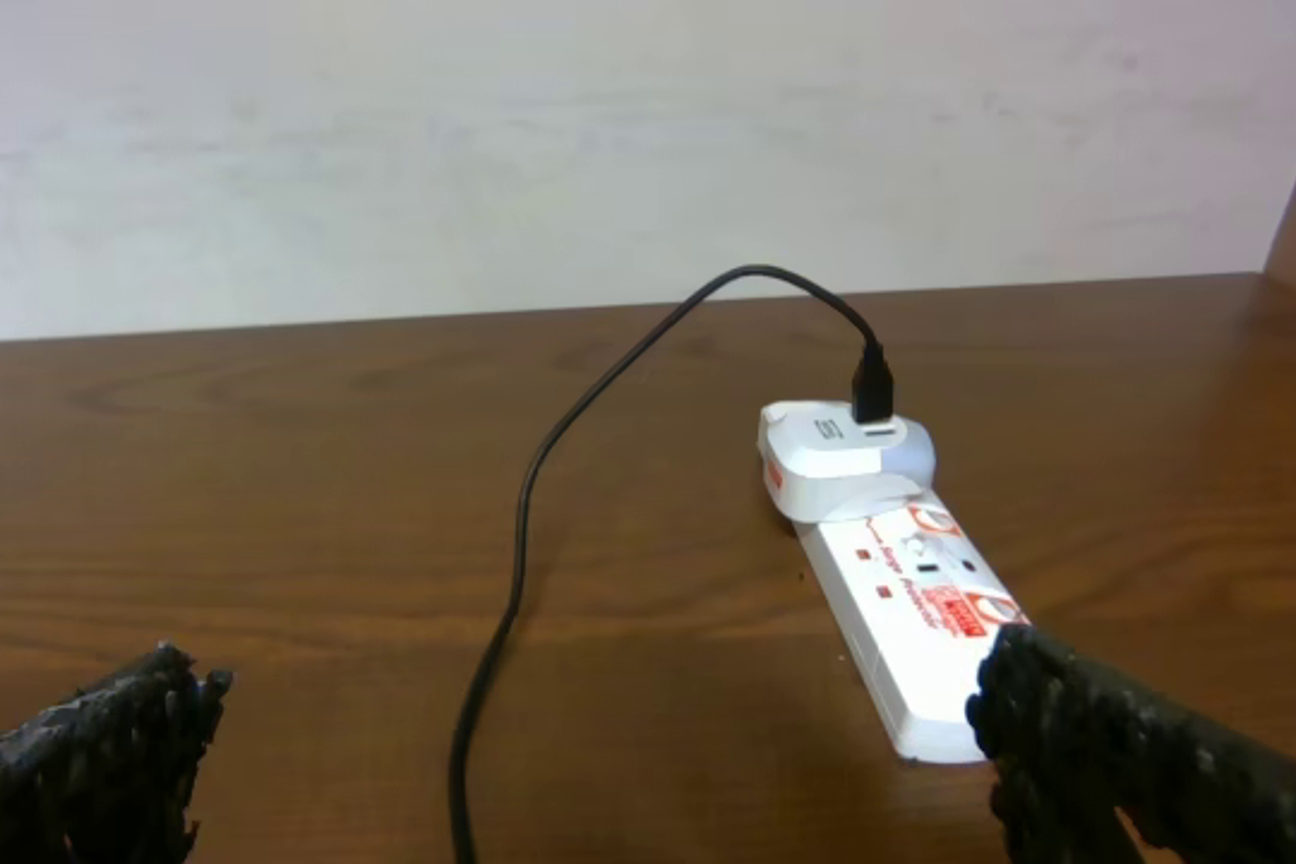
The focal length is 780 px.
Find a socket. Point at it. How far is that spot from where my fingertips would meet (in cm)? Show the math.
Where the fingertips would meet: at (567, 714), depth: about 9.5 cm
Socket: at (925, 610), depth: about 28.9 cm
Ahead = object depth - fingertip depth = 28.9 - 9.5 = 19.4 cm
Right of the fingertips: about 13.3 cm
Down from the fingertips: about 3.3 cm
Straight-line distance = sqrt(ahead^2 + right^2 + down^2) = sqrt(19.4^2 + 13.3^2 + 3.3^2) = 23.8 cm
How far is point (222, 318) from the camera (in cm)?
61.2
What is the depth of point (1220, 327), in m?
0.537
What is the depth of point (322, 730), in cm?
28.8
